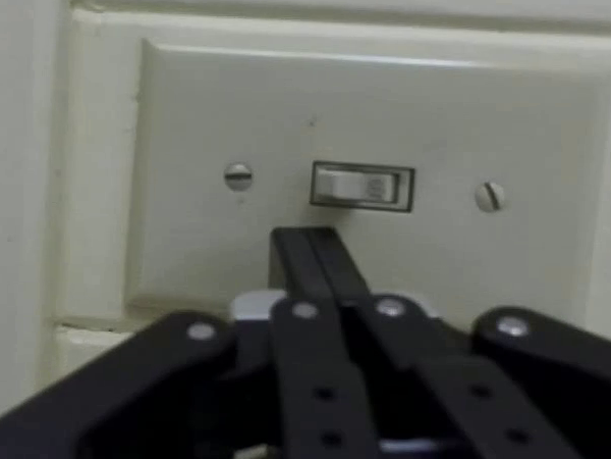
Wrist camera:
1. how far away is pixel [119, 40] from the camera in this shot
Approximately 178 mm.
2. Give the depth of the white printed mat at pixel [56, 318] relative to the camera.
I don't see a white printed mat.
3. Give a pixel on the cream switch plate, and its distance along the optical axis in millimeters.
[211, 106], 178 mm
